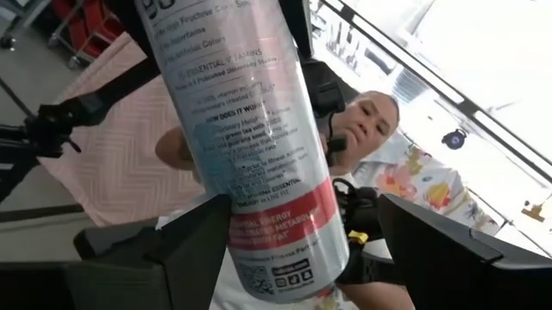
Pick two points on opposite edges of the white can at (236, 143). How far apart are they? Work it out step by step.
Actual size: about 5.4 cm
Endpoints: (194, 159), (312, 115)
Size in pixels = sqrt((312 - 194)^2 + (159 - 115)^2) = 126 px
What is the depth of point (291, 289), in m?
0.118
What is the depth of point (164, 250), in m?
0.063
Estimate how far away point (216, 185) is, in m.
0.114
